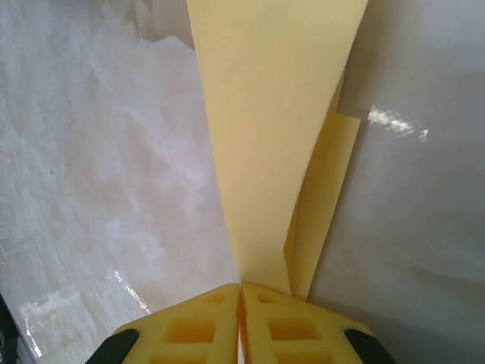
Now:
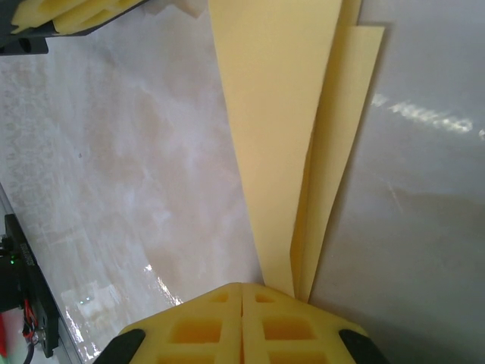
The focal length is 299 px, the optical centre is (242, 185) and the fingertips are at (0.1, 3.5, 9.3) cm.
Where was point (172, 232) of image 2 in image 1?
[165, 269]
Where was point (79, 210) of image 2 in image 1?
[48, 229]
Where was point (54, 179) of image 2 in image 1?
[17, 191]
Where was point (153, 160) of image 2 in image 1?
[145, 193]
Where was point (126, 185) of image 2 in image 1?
[110, 213]
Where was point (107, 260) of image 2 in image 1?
[84, 286]
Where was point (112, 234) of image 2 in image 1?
[90, 261]
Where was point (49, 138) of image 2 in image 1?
[11, 146]
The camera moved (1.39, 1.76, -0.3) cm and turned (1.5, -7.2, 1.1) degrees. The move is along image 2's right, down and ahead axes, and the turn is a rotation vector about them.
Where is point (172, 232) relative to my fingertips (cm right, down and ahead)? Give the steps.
In image 1: (165, 269)
Lens distortion: small
Without the rotation = (165, 269) rotated by (-1.5, 7.2, -1.1) degrees = (205, 277)
Shift in y = 277 - 232 = 45 px
Pixels from centre = 277 - 185 = 92 px
Depth = (focal length * move down - pixels from centre * move ahead) / shift = (299 * 1.76 - 92 * (-0.3)) / 45 = (526.24 - (-27.6)) / 45 = 553.84 / 45 = 12.3 cm
Right of the camera = (x - centre x) * depth / focal length = (172 - 242) * 12.3 / 299 = -2.9 cm
Down from the camera = (y - centre y) * depth / focal length = (232 - 185) * 12.3 / 299 = 1.9 cm
From the fingertips = (right, down, depth) - fingertips = (-2.9, 1.9, 12.3) - (0.1, 3.5, 9.3) = (-3.0, -1.6, 3.0) cm
Is that point where the fingertips would close? no
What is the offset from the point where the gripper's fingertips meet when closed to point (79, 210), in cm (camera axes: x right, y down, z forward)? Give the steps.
In image 1: (48, 229)
Lens distortion: small
Without the rotation = (48, 229) rotated by (-1.5, 7.2, -1.1) degrees = (98, 237)
Shift in y = 237 - 210 = 27 px
Pixels from centre = 237 - 185 = 52 px
Depth = (focal length * move down - pixels from centre * move ahead) / shift = (299 * 1.76 - 52 * (-0.3)) / 27 = (526.24 - (-15.6)) / 27 = 541.84 / 27 = 20.1 cm
Right of the camera = (x - centre x) * depth / focal length = (79 - 242) * 20.1 / 299 = -11.0 cm
Down from the camera = (y - centre y) * depth / focal length = (210 - 185) * 20.1 / 299 = 1.7 cm
From the fingertips = (right, down, depth) - fingertips = (-11.0, 1.7, 20.1) - (0.1, 3.5, 9.3) = (-11.1, -1.8, 10.8) cm
Is that point where the fingertips would close? no
